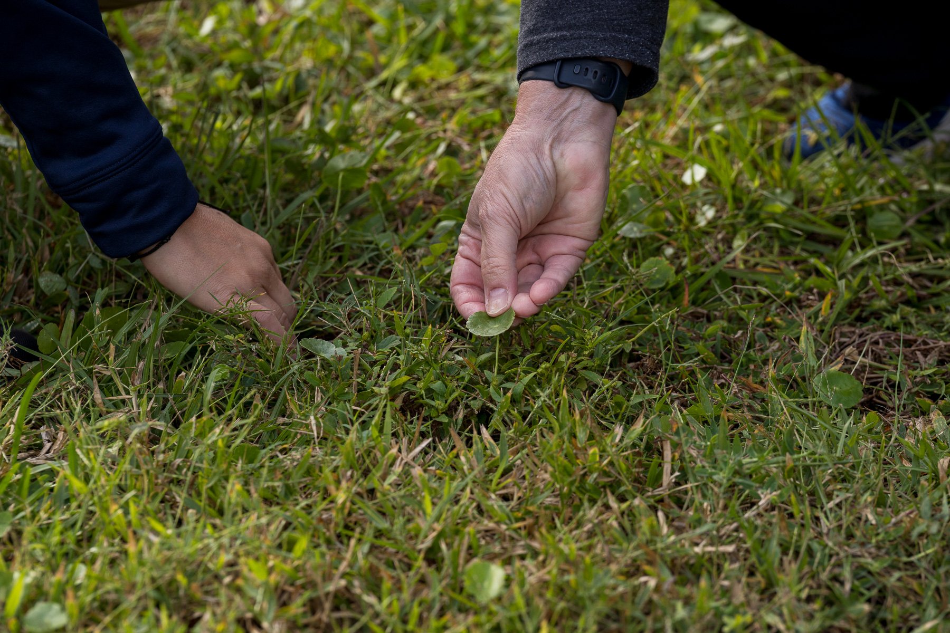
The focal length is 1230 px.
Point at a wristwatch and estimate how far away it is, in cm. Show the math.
Pixel: (583, 78)
Edges: (525, 68), (626, 86)
Span in pixels = √((626 − 525)² + (86 − 68)²) = 103 px
Real span ≈ 6.7 cm
Depth = focal length × real span ÷ span in pixels = 1230 × 6.7 ÷ 103 = 80.0 cm
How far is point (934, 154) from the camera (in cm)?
101.0
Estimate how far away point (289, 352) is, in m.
0.795
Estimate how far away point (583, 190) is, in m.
0.804
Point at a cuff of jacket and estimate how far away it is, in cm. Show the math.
Pixel: (134, 199)
Edges: (83, 226), (183, 171)
Span in pixels = √((183 − 83)² + (226 − 171)²) = 114 px
Real span ≈ 7.2 cm
Depth = focal length × real span ÷ span in pixels = 1230 × 7.2 ÷ 114 = 77.7 cm
